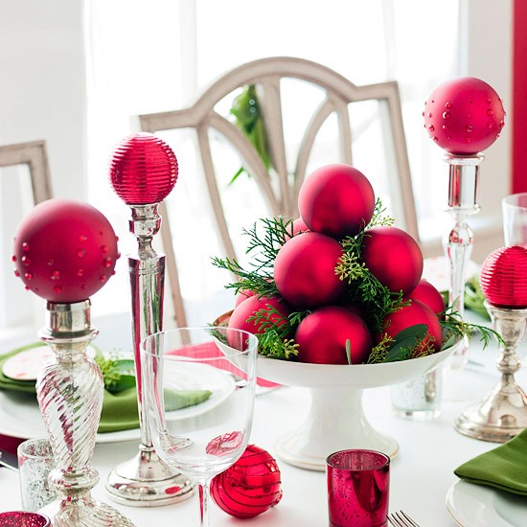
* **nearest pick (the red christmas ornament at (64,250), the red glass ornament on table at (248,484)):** The red christmas ornament
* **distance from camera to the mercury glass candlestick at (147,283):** 1.52 m
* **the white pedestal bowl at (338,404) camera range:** 1.64 m
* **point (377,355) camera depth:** 1.55 m
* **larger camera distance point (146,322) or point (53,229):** Point (146,322)
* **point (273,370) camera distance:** 1.55 m
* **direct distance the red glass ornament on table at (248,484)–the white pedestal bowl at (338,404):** 0.19 m
